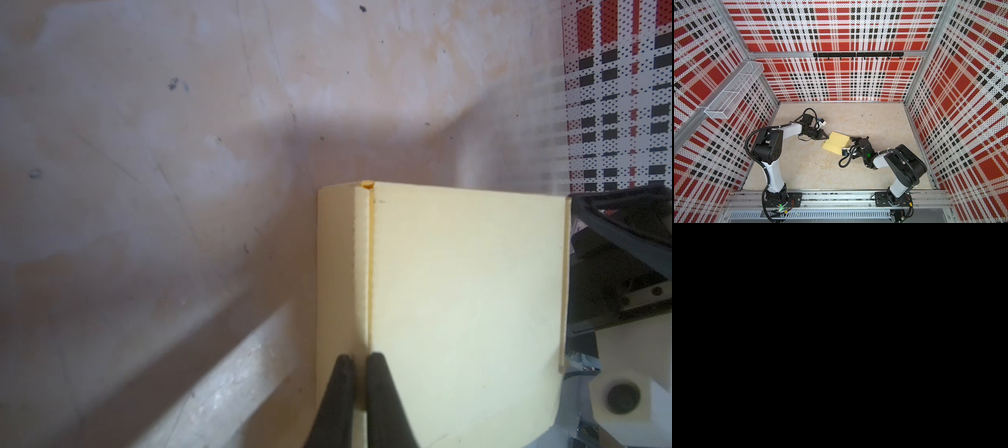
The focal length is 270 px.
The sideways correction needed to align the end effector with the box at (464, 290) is 49 mm to the right.
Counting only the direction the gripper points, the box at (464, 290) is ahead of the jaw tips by 33 mm.
